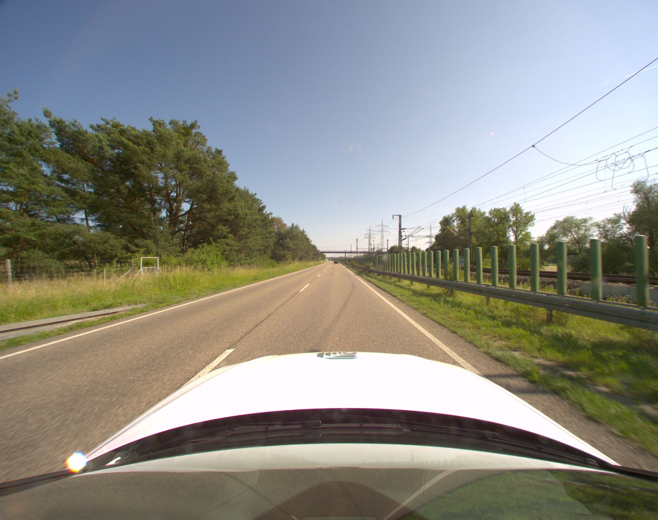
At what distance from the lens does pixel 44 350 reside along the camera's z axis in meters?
4.47

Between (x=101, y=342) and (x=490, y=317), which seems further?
(x=490, y=317)

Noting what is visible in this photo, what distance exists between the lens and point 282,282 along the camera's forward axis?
1813cm

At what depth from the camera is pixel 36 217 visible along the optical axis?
58.1ft

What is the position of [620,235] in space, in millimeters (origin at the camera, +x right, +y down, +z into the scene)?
(53211, -4255, 45621)

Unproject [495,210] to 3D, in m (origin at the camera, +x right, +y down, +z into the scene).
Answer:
(37.26, -11.02, 56.75)

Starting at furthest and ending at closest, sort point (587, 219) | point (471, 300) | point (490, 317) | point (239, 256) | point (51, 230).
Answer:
1. point (587, 219)
2. point (239, 256)
3. point (51, 230)
4. point (471, 300)
5. point (490, 317)

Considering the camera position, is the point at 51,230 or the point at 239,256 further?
the point at 239,256

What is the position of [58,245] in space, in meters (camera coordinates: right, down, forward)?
(-20.06, -0.95, 17.95)

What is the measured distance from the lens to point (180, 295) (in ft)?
37.8

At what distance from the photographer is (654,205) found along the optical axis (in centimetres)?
3489

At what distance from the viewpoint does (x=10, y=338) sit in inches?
206

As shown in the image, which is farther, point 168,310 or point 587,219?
point 587,219

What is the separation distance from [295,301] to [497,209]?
63607 mm

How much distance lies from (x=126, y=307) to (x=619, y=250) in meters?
52.9

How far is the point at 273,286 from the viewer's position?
50.1 ft

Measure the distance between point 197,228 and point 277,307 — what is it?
24029 mm

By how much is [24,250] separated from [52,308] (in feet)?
53.1

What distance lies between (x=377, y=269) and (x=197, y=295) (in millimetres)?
14339

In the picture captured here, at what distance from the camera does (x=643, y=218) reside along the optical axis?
1360 inches

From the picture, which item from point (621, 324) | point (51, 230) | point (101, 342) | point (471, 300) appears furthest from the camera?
point (51, 230)

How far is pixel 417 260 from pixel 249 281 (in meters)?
12.4

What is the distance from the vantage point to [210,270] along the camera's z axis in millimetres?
17874
